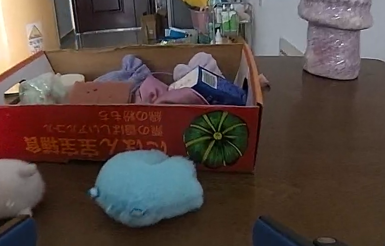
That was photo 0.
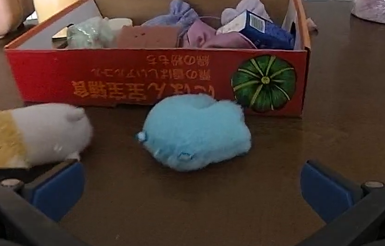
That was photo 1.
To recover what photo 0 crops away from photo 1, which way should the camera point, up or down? Down.
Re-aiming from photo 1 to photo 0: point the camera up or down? Up.
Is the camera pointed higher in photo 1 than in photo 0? No.
